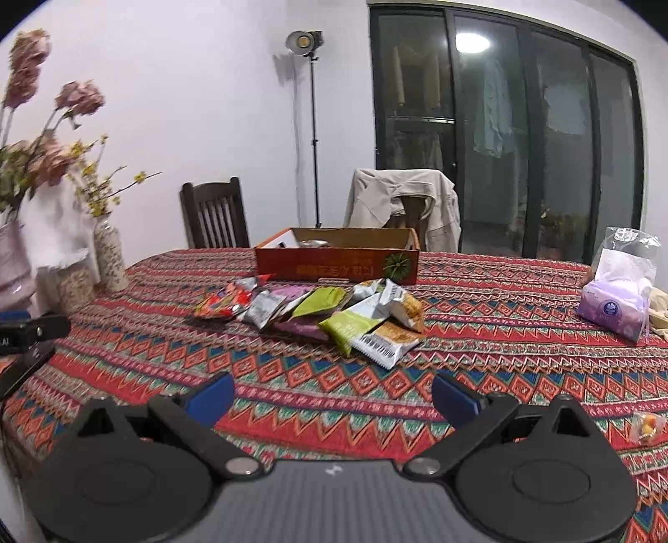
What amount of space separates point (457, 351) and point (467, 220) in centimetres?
196.8

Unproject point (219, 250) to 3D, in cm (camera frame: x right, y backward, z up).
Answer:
(-36.2, -91.6, 16.0)

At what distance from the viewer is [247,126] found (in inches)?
53.60

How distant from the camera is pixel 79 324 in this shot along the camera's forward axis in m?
0.462

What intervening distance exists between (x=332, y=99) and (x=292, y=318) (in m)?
1.908

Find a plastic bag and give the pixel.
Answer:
[615,297]

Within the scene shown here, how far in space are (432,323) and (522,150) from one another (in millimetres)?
2079

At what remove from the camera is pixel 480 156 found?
1.843 m

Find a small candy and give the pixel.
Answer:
[645, 430]

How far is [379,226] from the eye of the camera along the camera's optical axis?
4.670 ft

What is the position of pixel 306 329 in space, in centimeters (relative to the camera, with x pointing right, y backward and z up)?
(-3.7, -39.7, -3.5)

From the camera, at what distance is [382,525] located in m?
0.041

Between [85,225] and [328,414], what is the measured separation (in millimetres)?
794

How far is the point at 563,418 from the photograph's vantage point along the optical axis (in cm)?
7.0

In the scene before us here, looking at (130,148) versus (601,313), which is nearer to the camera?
(601,313)

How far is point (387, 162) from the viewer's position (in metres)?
2.023

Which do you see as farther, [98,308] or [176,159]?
[176,159]

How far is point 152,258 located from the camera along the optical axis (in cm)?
85.4
